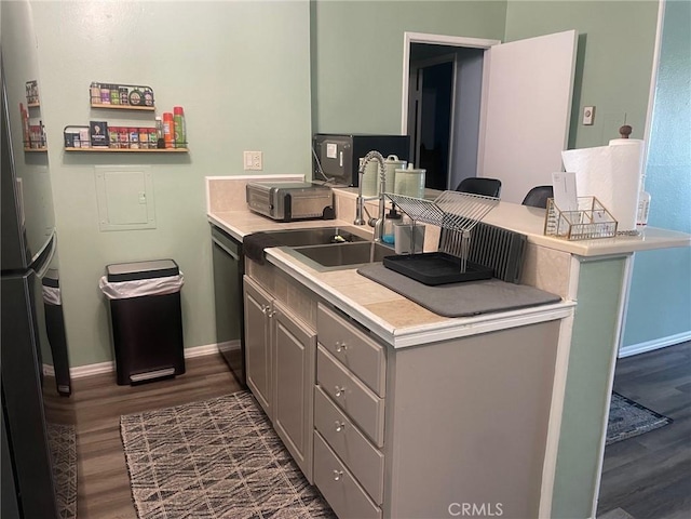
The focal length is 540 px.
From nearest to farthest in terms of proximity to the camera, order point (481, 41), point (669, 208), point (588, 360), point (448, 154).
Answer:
1. point (588, 360)
2. point (669, 208)
3. point (481, 41)
4. point (448, 154)

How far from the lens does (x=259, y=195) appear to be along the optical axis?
3.01m

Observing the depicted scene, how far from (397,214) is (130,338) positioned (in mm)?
1618

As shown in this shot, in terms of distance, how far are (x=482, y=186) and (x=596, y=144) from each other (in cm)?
87

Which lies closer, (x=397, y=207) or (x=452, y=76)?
(x=397, y=207)

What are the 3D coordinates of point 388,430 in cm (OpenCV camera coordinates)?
(11, 46, 145)

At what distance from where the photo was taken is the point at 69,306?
2.96 m

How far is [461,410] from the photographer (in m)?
1.52

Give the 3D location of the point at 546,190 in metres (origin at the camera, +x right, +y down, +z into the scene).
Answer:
(1.09, -0.37, 2.91)

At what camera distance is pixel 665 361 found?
11.2 ft

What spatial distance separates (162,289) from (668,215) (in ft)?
10.1

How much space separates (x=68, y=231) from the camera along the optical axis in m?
2.88

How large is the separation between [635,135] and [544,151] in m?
0.61

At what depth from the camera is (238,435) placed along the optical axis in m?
2.46

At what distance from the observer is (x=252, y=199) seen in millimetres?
3131

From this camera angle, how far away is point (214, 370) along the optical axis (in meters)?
3.15

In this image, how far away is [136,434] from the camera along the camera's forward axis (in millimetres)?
2461

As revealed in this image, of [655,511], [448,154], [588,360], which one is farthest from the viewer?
[448,154]

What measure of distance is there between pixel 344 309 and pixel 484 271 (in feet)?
1.58

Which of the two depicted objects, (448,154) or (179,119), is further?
(448,154)

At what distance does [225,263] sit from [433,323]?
5.98 feet

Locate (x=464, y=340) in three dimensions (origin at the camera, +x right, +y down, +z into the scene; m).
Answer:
(0.32, 0.22, 1.46)

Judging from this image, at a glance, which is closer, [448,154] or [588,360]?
[588,360]
